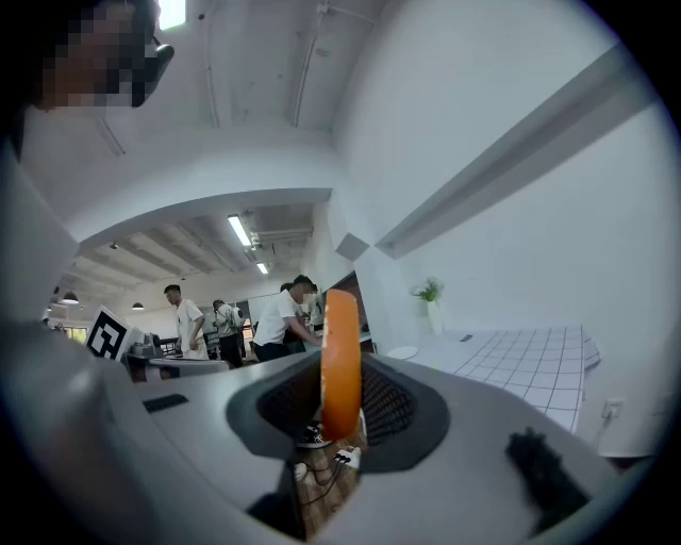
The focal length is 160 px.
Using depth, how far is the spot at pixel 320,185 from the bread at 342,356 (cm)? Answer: It comes to 157.1 cm.
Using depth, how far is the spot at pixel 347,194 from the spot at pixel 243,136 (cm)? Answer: It comes to 140.1 cm.
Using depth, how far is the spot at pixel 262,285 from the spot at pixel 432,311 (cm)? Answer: It comes to 586.2 cm.
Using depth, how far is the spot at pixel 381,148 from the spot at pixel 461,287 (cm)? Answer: It comes to 104.1 cm.
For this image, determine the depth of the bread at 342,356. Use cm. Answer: Roughly 8.6 cm.
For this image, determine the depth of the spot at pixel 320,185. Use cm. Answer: Roughly 138.9 cm.
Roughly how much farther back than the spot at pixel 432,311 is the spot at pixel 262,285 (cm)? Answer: My estimate is 467.3 cm.
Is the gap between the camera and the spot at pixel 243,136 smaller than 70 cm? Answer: no
